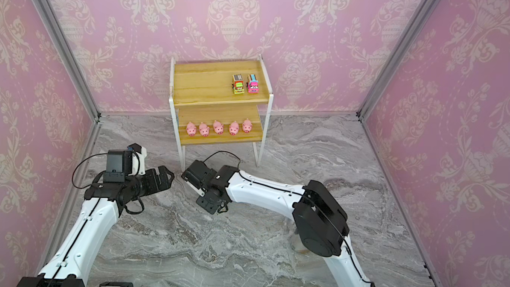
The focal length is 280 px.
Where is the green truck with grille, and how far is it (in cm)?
(238, 84), 81.0 cm
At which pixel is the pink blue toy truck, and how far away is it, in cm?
(252, 85), 81.1 cm
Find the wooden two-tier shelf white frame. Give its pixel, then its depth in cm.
(217, 100), 81.2 cm
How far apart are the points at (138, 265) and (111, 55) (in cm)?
74.4
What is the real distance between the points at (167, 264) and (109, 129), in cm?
62.6
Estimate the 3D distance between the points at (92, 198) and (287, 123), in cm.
87.5
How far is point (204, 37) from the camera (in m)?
0.992
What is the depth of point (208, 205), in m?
0.837
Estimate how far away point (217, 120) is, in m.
0.973
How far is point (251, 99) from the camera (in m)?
0.813
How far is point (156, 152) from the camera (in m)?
1.108
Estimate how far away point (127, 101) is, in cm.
122.6
